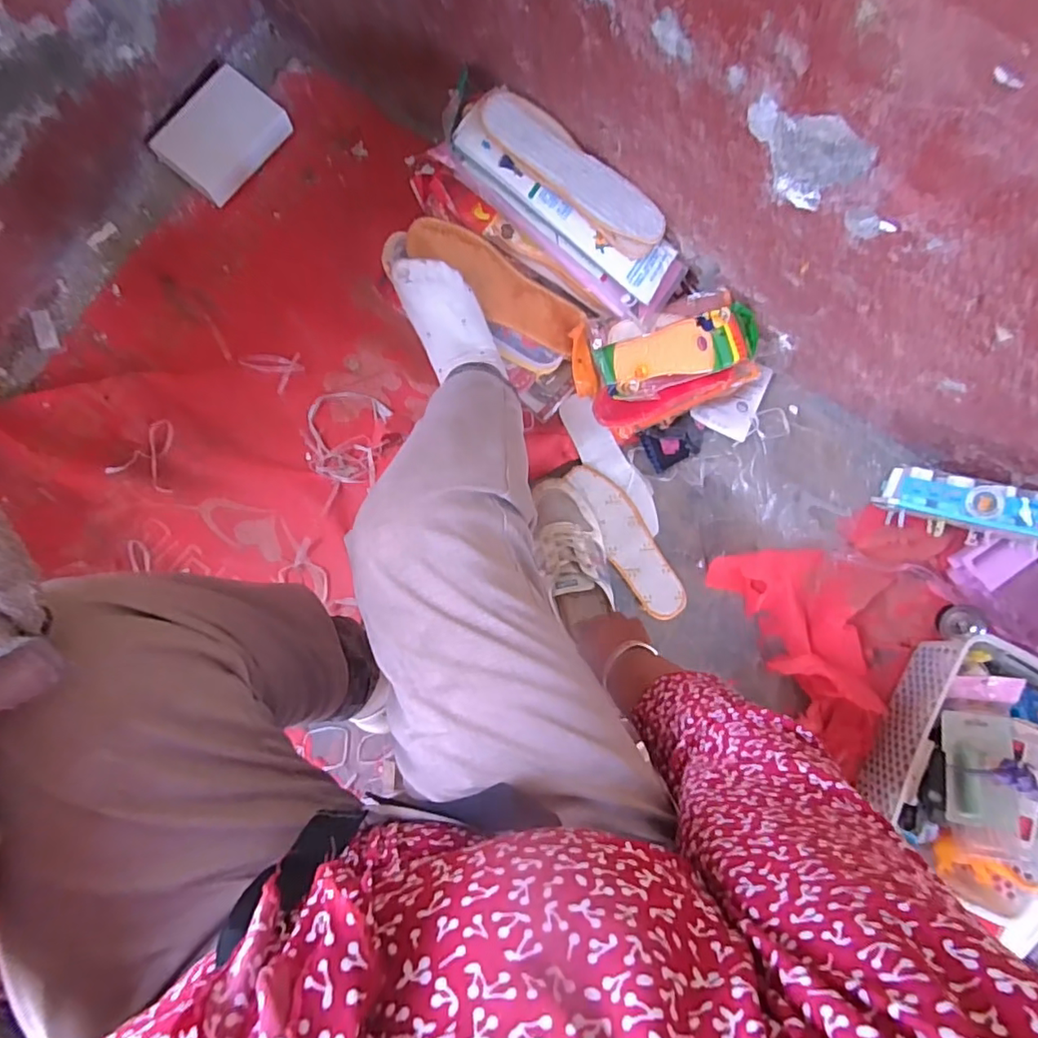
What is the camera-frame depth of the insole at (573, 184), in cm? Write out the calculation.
Opposite edges: (482, 99), (657, 243)
Real size across the line of sight ≈ 25.5 cm
Apparent size = sqrt((657 - 482)^2 + (243 - 99)^2) = 227 px
Focal length ≈ 570 px
Depth = focal length * real size / apparent size = 570 * 25.5 / 227 = 64.0 cm
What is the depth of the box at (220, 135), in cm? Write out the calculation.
Opposite edges: (262, 90), (180, 177)
Real size across the line of sight ≈ 16.0 cm
Apparent size = sqrt((262 - 180)^2 + (177 - 90)^2) = 120 px
Depth = focal length * real size / apparent size = 570 * 16.0 / 120 = 76.0 cm
